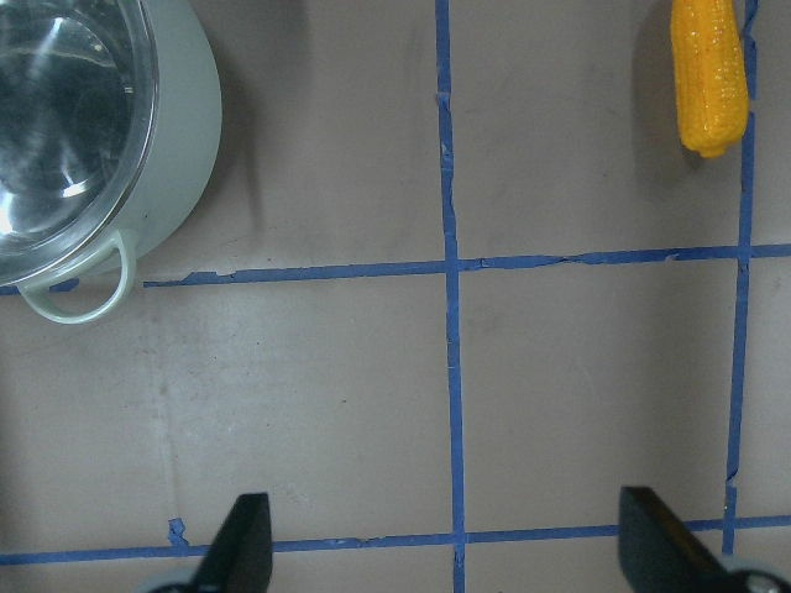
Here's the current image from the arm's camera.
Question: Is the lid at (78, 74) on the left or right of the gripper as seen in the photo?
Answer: left

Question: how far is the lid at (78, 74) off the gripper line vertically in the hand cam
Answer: up by 18.7 centimetres

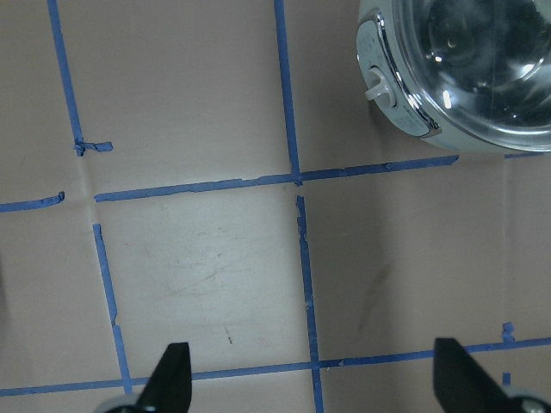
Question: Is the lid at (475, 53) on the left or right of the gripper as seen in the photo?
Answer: right

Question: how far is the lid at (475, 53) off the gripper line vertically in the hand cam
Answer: up by 18.0 centimetres

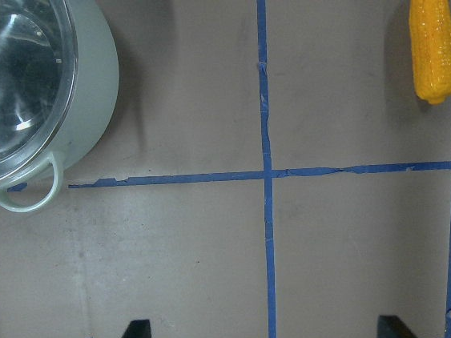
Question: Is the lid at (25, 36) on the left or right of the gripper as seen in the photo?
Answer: left

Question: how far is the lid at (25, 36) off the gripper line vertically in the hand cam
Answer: up by 19.9 centimetres

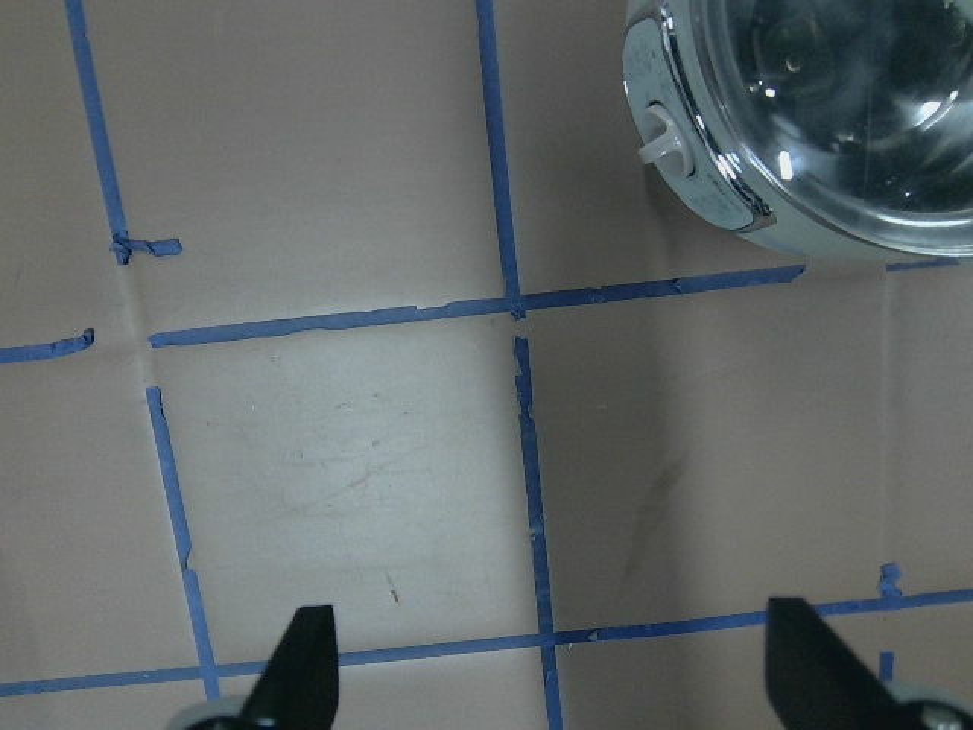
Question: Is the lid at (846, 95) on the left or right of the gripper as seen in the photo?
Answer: right

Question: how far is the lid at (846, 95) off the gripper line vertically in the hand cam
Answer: up by 17.8 centimetres

